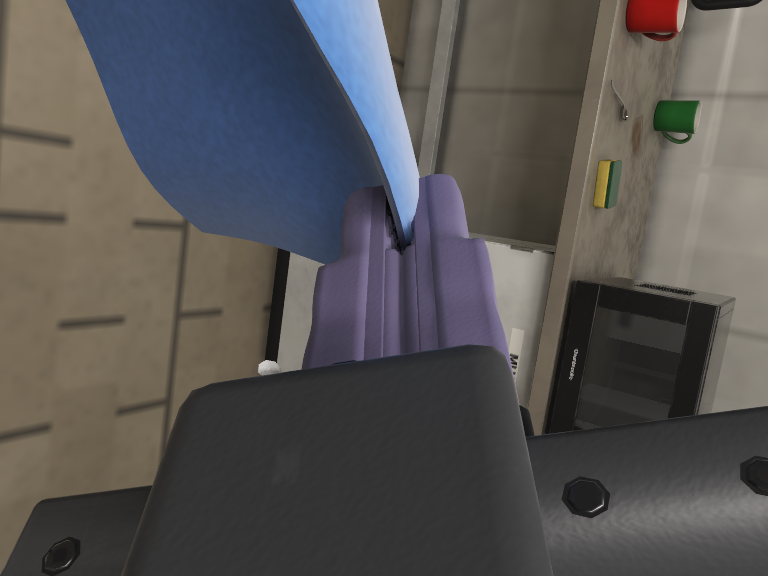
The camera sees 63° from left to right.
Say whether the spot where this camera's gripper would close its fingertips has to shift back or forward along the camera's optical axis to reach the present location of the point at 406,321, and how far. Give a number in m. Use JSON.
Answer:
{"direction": "back", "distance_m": 0.047}

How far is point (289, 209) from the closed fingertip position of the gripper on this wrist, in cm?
5.7

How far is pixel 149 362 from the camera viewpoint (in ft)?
5.002

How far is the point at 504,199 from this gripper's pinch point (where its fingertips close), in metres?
1.879

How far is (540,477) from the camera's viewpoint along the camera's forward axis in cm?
6.9

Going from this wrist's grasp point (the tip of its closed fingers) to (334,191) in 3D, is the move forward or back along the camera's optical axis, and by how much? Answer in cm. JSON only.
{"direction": "forward", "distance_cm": 2.5}

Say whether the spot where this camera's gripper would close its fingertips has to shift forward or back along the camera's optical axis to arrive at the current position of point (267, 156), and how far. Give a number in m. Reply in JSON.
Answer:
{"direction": "forward", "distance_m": 0.031}

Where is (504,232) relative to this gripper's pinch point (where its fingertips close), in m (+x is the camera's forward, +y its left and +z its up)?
(1.826, -0.374, 0.160)

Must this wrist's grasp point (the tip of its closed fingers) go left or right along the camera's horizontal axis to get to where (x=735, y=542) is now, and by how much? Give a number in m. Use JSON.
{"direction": "right", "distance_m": 0.026}

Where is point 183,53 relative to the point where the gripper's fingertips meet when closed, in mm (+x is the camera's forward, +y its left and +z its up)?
(28, 66, 54)

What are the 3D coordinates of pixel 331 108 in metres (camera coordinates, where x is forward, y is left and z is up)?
(0.164, 0.014, 0.047)

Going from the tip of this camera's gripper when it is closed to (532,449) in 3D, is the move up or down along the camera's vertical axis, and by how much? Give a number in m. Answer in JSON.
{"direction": "down", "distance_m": 0.033}

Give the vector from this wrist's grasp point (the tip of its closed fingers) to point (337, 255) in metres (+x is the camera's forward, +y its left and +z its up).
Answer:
(0.047, 0.022, -0.004)

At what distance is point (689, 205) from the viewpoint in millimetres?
1688

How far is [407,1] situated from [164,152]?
2115 millimetres

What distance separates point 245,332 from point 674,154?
1280 millimetres

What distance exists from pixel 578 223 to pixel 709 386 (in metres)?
0.423

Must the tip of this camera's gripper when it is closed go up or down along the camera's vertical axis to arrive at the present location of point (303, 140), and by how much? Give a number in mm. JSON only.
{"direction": "up", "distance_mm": 27}

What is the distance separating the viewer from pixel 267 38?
0.542ft

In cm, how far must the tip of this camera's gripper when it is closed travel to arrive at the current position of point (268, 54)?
6.2
